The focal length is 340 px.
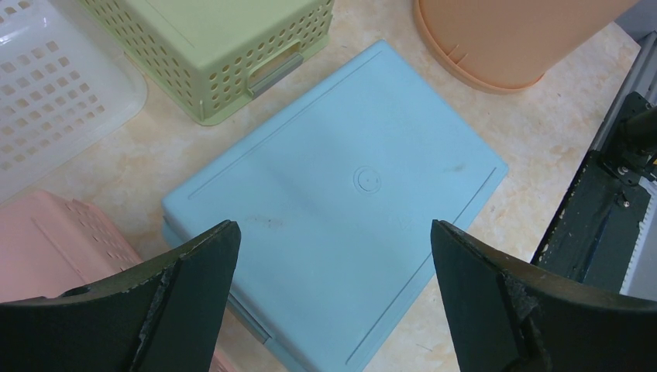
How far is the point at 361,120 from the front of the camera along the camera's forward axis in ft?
1.00

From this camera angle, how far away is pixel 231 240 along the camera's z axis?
137mm

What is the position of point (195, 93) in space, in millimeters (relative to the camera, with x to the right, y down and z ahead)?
(-127, -85, 307)

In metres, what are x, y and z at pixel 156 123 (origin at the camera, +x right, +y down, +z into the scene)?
(-0.178, -0.062, 0.333)

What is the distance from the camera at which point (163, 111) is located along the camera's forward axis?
0.34 metres

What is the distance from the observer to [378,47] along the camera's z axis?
33.9 centimetres

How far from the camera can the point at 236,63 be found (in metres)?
0.31

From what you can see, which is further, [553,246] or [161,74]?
[553,246]

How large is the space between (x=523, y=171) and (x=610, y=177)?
6.35 inches

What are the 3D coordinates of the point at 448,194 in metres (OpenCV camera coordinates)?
(0.105, 0.007, 0.306)

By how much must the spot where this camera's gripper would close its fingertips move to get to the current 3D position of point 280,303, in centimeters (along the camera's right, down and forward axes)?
(-3.8, 6.4, 8.7)

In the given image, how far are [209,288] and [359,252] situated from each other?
6.48 inches

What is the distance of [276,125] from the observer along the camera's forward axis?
0.917 feet

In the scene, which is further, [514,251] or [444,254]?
[514,251]

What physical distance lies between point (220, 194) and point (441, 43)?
0.38m

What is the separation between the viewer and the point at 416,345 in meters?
0.34

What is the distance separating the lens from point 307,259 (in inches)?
9.90

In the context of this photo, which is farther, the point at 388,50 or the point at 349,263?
the point at 388,50

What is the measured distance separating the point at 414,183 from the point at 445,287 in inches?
6.99

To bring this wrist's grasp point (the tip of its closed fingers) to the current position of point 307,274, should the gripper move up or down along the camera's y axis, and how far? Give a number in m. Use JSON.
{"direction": "down", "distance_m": 0.046}

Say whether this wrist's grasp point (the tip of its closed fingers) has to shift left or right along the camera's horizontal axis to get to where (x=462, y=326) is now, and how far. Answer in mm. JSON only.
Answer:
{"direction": "right", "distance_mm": 44}

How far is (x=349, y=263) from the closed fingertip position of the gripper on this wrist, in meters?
0.12

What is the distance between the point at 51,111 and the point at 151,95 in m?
0.09

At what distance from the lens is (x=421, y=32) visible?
478 mm

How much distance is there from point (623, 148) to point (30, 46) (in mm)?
726

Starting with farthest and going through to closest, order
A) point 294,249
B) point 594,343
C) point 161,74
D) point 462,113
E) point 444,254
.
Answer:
point 462,113 > point 161,74 > point 294,249 > point 444,254 > point 594,343

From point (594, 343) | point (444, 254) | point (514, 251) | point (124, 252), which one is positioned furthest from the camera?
point (514, 251)
